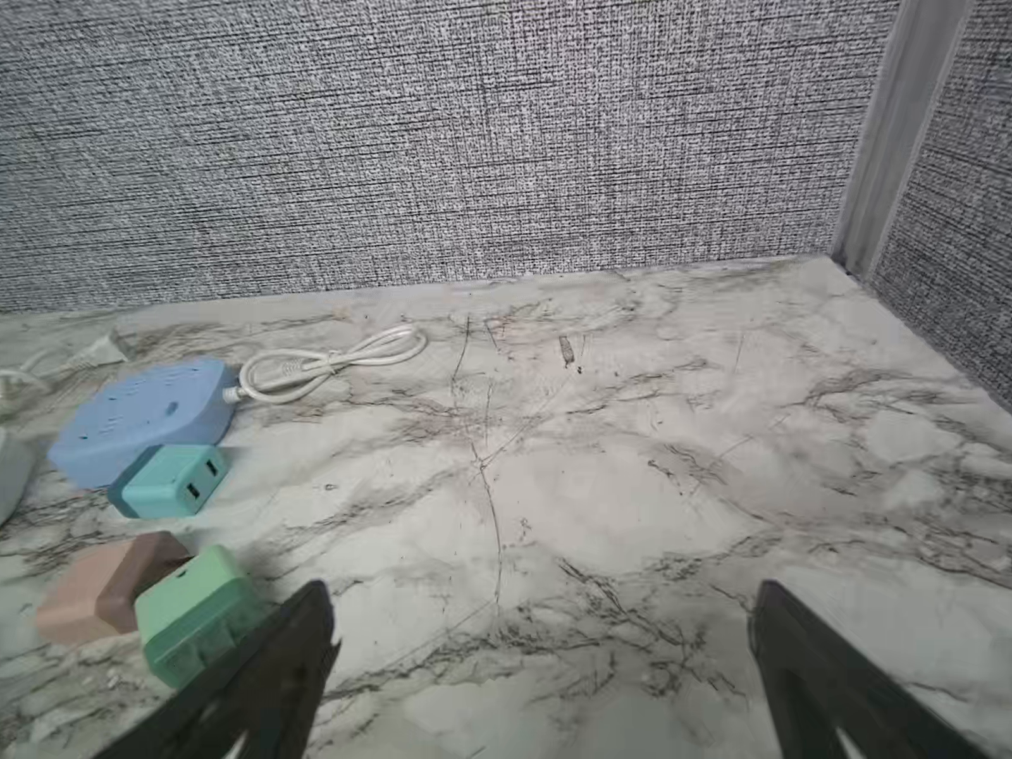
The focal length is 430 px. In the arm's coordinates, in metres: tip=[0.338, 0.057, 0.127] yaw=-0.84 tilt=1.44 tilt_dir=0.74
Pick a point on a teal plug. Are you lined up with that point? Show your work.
Teal plug: at (165, 486)
Spot straight below the gripper: below the image
Offset right in the image ≈ -0.241 m
Offset up in the image ≈ 0.128 m
Image right, in the arm's axes = (cos(yaw), sin(yaw)) = (cos(-0.84), sin(-0.84)) = (0.667, -0.745)
Image up, in the arm's axes = (-sin(yaw), cos(yaw)) = (0.745, 0.667)
Move = offset right × image right + offset up × image up = -0.241 × (0.667, -0.745) + 0.128 × (0.745, 0.667) = (-0.065, 0.265) m
Target = tip + move = (0.338, 0.057) + (-0.065, 0.265) = (0.273, 0.322) m
Distance to move = √((-0.065)² + 0.265²) = 0.273 m
Lined up (within 0.02 m)? 0.273 ≥ 0.02, so no
